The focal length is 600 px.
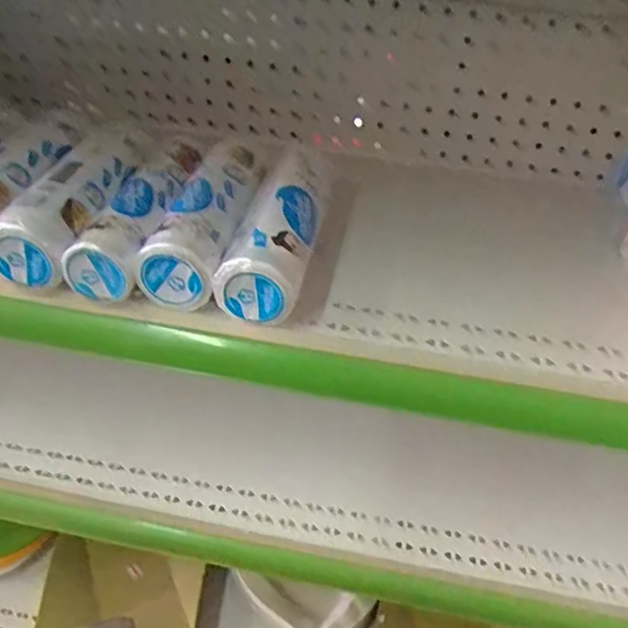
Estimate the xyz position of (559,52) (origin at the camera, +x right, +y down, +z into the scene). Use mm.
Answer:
(243, -259, 591)

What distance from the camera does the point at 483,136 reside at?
25.86 inches

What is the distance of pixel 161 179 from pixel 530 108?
1.300ft

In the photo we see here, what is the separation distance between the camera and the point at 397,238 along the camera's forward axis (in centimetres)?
67.4

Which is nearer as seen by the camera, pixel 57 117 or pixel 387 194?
pixel 57 117

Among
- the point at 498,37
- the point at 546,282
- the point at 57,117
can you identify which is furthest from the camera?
the point at 546,282

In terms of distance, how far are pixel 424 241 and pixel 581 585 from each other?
15.54 inches

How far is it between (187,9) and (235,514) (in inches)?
21.76

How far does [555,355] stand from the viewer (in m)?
0.434

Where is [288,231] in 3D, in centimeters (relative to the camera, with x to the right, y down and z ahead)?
(-1.8, -6.0, 42.9)

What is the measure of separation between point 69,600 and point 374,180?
0.758 meters

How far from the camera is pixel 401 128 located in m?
0.677

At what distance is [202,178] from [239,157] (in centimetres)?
5.9

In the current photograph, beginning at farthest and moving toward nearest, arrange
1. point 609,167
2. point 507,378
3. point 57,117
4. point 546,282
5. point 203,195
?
1. point 546,282
2. point 609,167
3. point 57,117
4. point 203,195
5. point 507,378

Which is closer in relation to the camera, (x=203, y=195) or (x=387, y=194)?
(x=203, y=195)

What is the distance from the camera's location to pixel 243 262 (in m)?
0.395

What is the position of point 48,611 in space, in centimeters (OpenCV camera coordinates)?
(-39.2, 44.0, 88.1)

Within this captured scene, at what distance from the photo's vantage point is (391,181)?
62.2cm

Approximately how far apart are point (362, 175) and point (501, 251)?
0.241 m

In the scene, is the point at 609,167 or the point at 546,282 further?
the point at 546,282

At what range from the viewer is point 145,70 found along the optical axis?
686mm

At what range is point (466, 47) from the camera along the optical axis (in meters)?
0.607

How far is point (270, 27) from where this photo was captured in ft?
2.047
